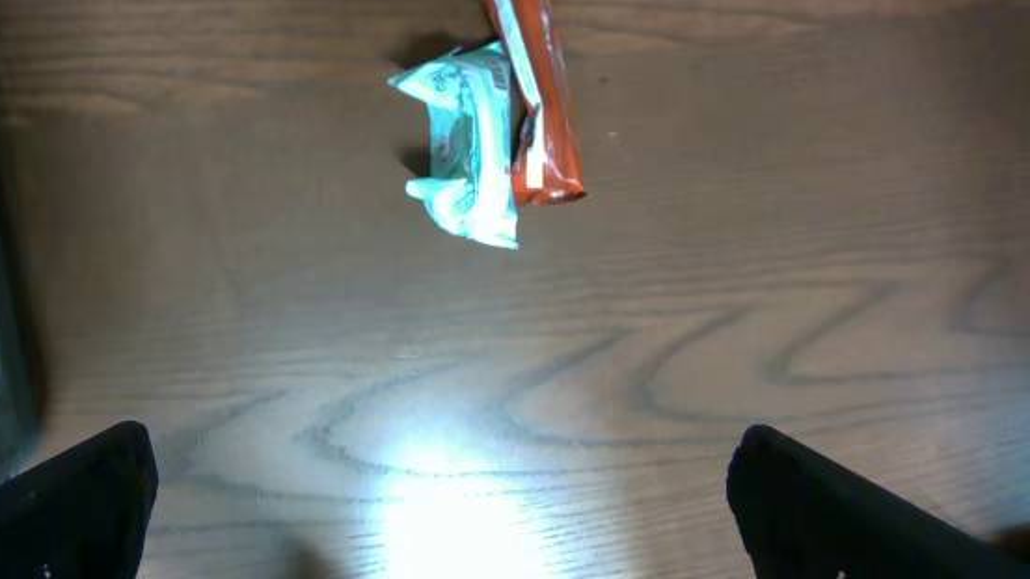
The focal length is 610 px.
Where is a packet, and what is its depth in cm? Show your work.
Pixel: (460, 82)
Edges: (446, 57), (475, 239)
Size in pixels = sqrt((475 - 446)^2 + (239 - 57)^2) = 184 px
Actual size ≈ 10.5 cm
Depth = focal length * actual size / size in pixels = 610 * 10.5 / 184 = 34.8 cm
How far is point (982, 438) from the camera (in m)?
0.42
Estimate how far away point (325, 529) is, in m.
0.38
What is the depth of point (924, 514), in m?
0.07
